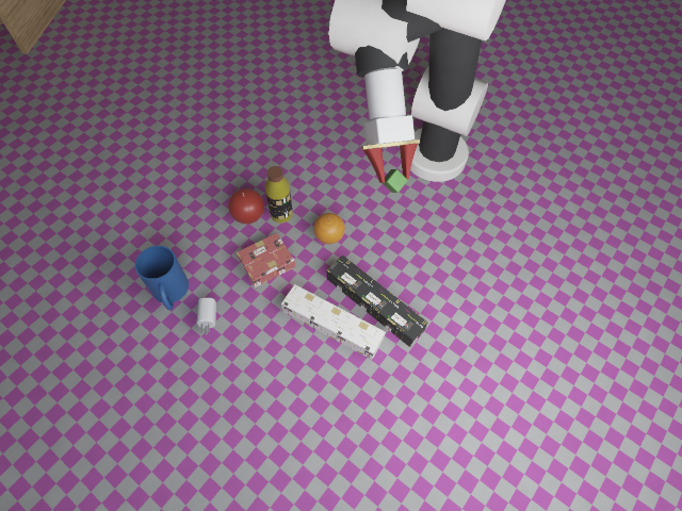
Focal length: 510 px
The surface at (366, 172) and the block at (394, 181): which of them is farther from the lens?
Answer:
the surface at (366, 172)
Find out if the mug at (156, 267) is farther than 150 centimeters from the camera
Write 1 for yes and 0 for no.
Answer:
0
camera to the surface at (481, 198) longer than camera to the box at (333, 322)? Write 1 for yes and 0 for no.
Answer:
1
Guess how far the surface at (230, 12) is from the lens. Give it in cm.
Answer:
about 144.4 centimeters
Which has the larger depth value, the surface at (243, 150) or the surface at (31, 409)?
Answer:
the surface at (243, 150)
I'd like the distance from the camera to the surface at (323, 225). Give it in cm.
Answer:
about 101.3 centimeters
How far into the scene is the surface at (405, 32), counting from the camera? Give it in cm.
Answer:
about 74.9 centimeters
Determine the distance from the block at (394, 181) to the surface at (481, 198). Give it in cm.
Answer:
about 36.5 centimeters
